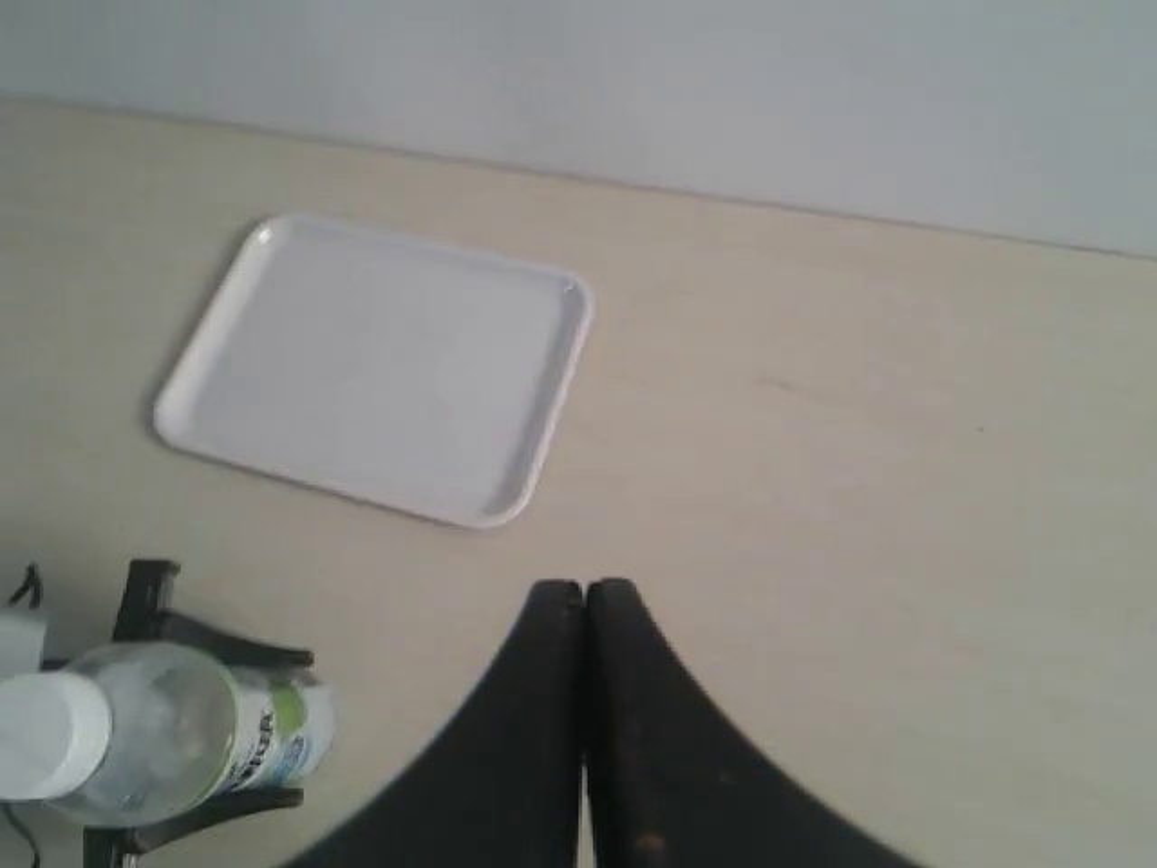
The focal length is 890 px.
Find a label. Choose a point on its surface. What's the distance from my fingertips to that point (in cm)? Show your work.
Where the fingertips would meet: pixel (587, 648), depth: about 12.0 cm
Label: pixel (282, 736), depth: about 42.7 cm
Ahead = object depth - fingertip depth = 42.7 - 12.0 = 30.7 cm
Right of the fingertips: about -14.1 cm
Down from the fingertips: about 12.8 cm
Distance = sqrt(ahead^2 + right^2 + down^2) = sqrt(30.7^2 + (-14.1)^2 + 12.8^2) = 36.1 cm
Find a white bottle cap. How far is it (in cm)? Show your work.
Location: (55, 713)
Opposite edges: (56, 673), (56, 796)
Size in pixels = 796 - 673 = 123 px
True size: about 3.8 cm
Depth = focal length * true size / size in pixels = 890 * 3.8 / 123 = 27.5 cm
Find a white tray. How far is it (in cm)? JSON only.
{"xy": [387, 369], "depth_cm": 61.4}
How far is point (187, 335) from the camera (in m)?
0.64
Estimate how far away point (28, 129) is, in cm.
75.6
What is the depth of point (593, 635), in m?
0.10
